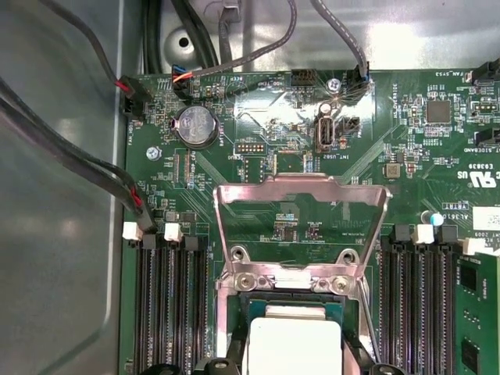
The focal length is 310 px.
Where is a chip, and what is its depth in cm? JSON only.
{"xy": [438, 108], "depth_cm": 15.5}
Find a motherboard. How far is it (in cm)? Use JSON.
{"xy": [416, 133], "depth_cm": 15.6}
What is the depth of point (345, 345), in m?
0.140
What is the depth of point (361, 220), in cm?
15.6
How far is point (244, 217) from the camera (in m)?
0.161
